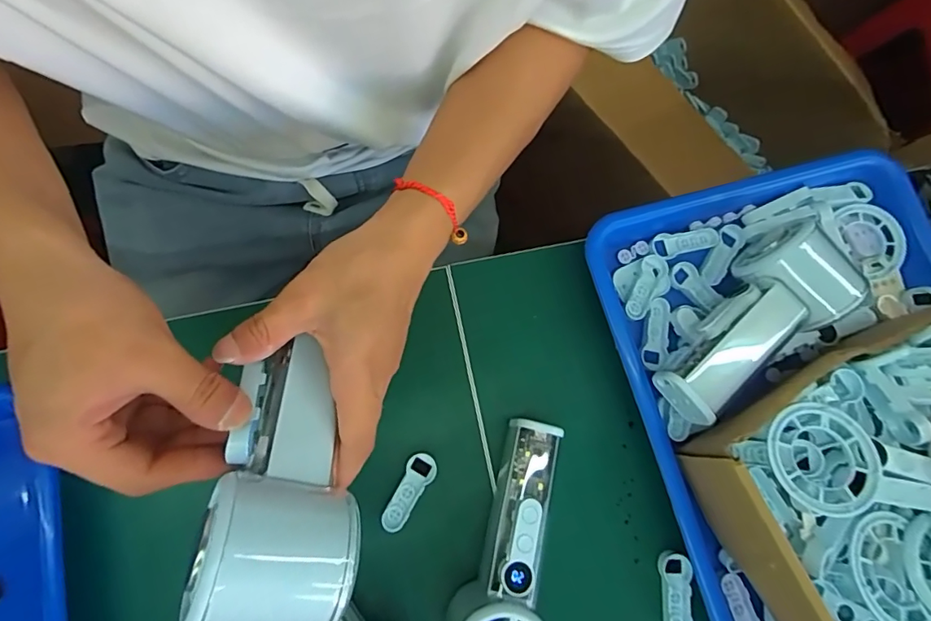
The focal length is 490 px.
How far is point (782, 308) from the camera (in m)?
0.299
